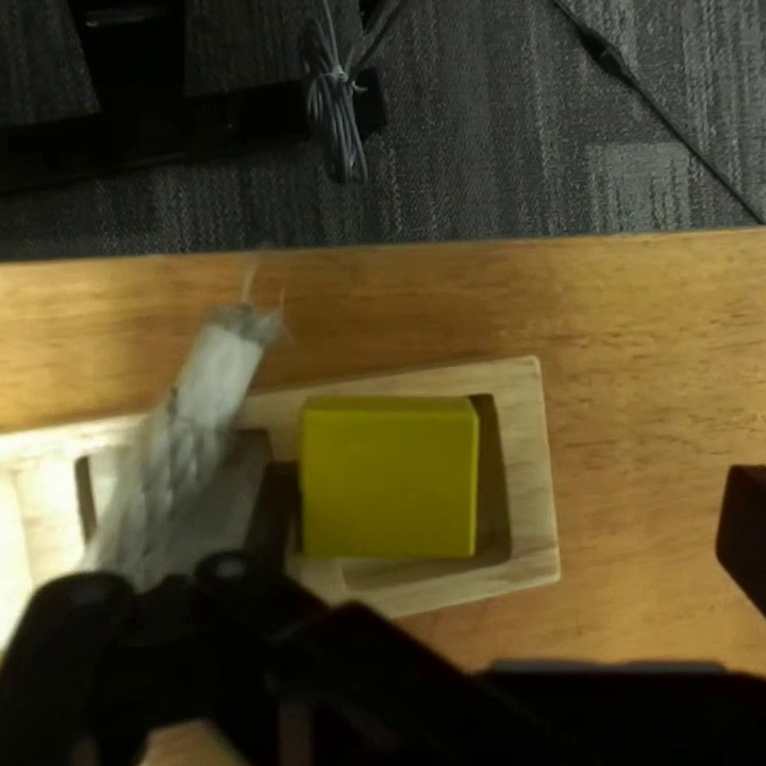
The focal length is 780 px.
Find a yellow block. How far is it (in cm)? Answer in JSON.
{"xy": [387, 480], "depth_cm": 13.8}
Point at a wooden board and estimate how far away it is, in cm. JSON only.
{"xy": [526, 426], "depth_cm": 17.5}
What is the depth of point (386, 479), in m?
0.138
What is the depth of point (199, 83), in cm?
101.5
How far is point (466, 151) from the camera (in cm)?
111.8
